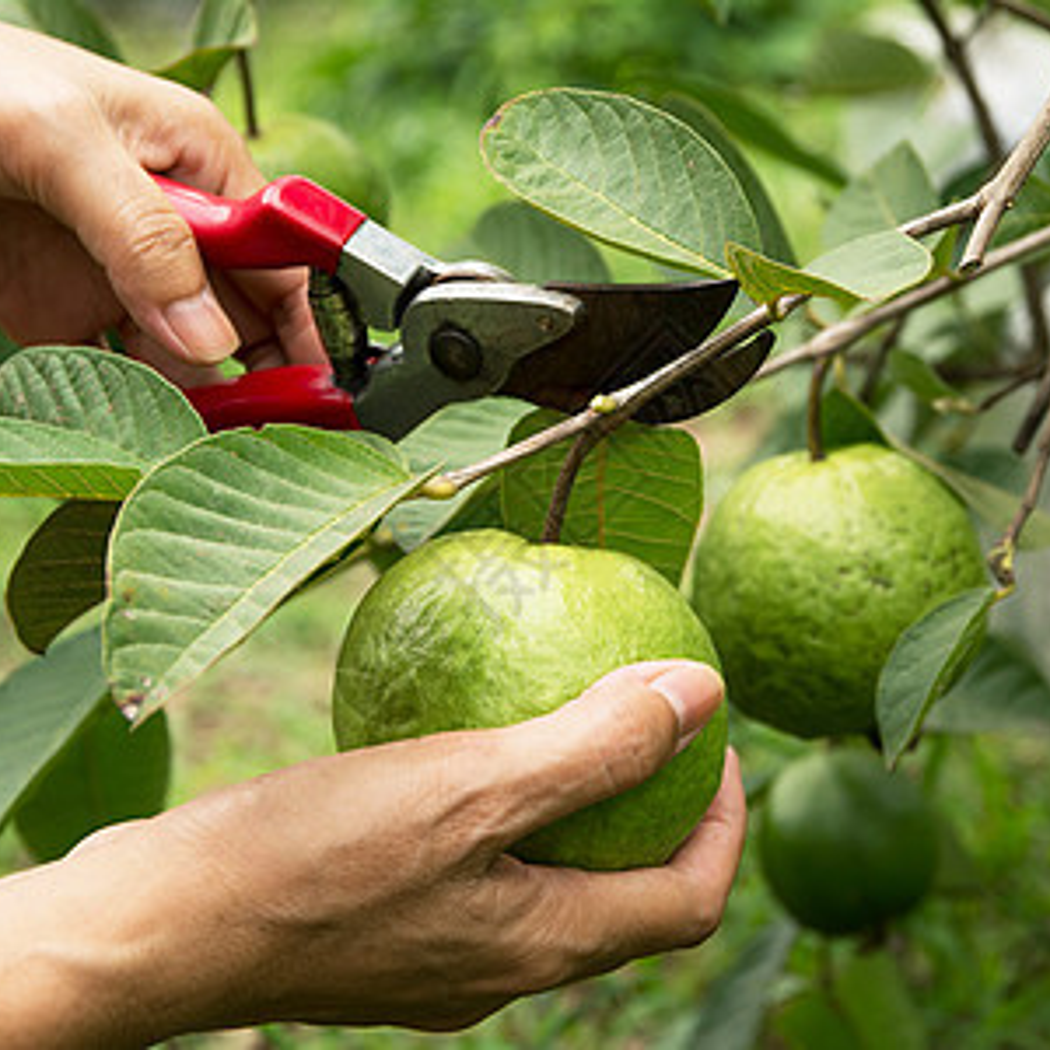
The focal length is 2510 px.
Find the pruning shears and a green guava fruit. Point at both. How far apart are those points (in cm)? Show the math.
Pruning shears: at (446, 323), depth ≈ 61.5 cm
Green guava fruit: at (523, 670), depth ≈ 56.2 cm
Difference in the image plane ≈ 8.4 cm
Depth difference = 61.5 - 56.2 = 5.3 cm
Total distance = sqrt(difference in the image plane^2 + depth difference^2) = sqrt(8.4^2 + 5.3^2) = 9.9 cm
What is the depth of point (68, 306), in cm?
76.2
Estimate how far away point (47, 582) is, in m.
0.593
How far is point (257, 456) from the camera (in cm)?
52.5
